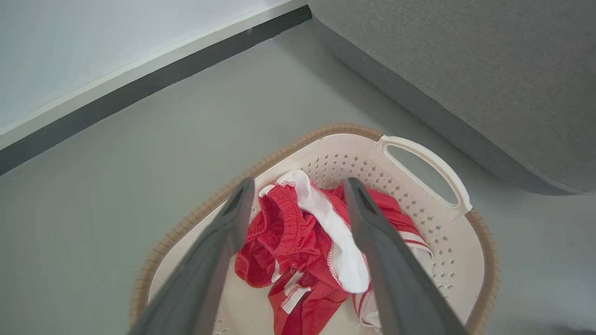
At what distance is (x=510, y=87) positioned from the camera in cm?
25.7

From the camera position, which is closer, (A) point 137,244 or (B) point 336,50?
(A) point 137,244

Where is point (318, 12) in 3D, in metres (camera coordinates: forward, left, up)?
(0.399, -0.034, 0.296)

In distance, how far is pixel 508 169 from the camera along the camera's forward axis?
12.42 inches

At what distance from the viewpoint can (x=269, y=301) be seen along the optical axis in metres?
0.316

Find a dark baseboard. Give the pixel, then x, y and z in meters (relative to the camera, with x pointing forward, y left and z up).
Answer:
[154, 79], at (0.426, 0.283, 0.189)

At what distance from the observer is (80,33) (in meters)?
0.311

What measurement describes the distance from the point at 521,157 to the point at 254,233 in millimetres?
362

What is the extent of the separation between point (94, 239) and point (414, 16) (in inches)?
21.74

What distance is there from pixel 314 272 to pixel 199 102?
38.4 cm

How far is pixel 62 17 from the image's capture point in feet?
0.935

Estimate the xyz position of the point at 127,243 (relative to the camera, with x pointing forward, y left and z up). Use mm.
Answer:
(324, 256, -100)

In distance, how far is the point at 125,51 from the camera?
36.9 cm

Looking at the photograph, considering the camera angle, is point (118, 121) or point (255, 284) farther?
point (118, 121)

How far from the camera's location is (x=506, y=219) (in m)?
0.389

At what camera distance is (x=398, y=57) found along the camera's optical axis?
1.115 ft

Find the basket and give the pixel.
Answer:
(429,163)

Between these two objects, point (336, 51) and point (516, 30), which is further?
point (336, 51)

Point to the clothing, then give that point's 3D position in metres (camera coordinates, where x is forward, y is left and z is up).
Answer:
(298, 237), at (0.237, 0.002, -0.065)

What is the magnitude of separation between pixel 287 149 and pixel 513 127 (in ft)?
0.953
